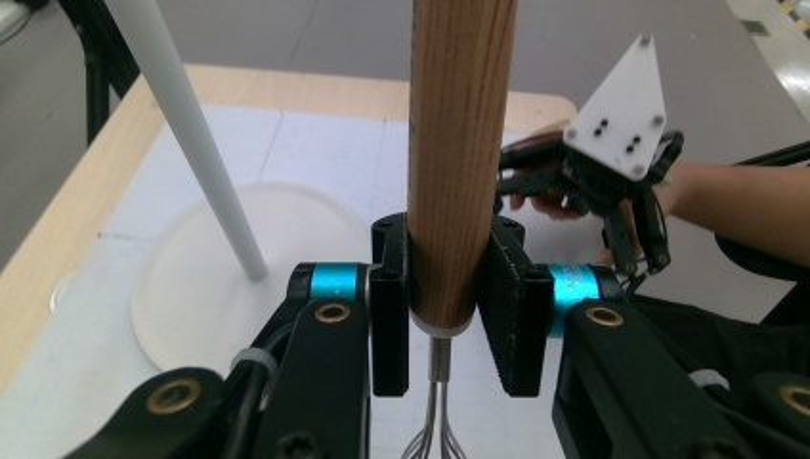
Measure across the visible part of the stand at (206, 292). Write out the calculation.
Actual size: about 20.0 cm
Edge pixels: (141, 345), (325, 196)
Size in pixels = sqrt((325 - 141)^2 + (345 - 196)^2) = 237 px
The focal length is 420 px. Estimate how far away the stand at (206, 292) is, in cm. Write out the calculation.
Depth = focal length * actual size / size in pixels = 420 * 20.0 / 237 = 35.4 cm
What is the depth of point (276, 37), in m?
1.55
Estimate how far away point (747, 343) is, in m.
0.43
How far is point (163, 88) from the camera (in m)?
0.20
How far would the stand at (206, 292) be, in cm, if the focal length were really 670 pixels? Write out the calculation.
Depth = focal length * actual size / size in pixels = 670 * 20.0 / 237 = 56.5 cm
